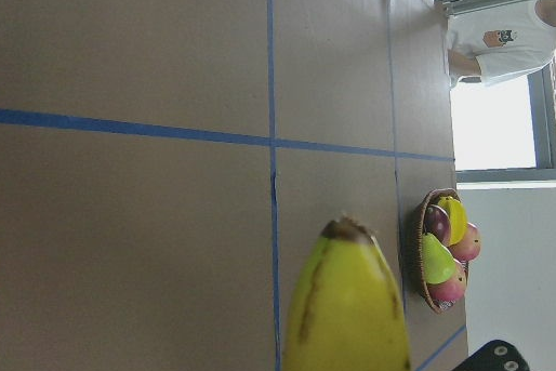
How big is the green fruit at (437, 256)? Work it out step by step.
Real size: about 7.5 cm
Edge pixels: (436, 238), (440, 283)
Size in pixels = sqrt((440 - 436)^2 + (283 - 238)^2) = 45 px
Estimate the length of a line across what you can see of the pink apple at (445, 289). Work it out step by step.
Real size: about 7.3 cm
Edge pixels: (435, 299), (464, 274)
Size in pixels = sqrt((464 - 435)^2 + (299 - 274)^2) = 38 px
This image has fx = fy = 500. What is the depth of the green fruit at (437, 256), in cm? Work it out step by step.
Depth = focal length * real size / size in pixels = 500 * 7.5 / 45 = 83.3 cm
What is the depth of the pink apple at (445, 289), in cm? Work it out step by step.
Depth = focal length * real size / size in pixels = 500 * 7.3 / 38 = 96.1 cm
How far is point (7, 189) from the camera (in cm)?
33.9
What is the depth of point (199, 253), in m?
0.486
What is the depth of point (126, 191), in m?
0.421
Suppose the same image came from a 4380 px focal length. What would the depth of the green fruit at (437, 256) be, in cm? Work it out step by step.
Depth = focal length * real size / size in pixels = 4380 * 7.5 / 45 = 730.0 cm
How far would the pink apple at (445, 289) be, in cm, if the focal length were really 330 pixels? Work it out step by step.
Depth = focal length * real size / size in pixels = 330 * 7.3 / 38 = 63.4 cm
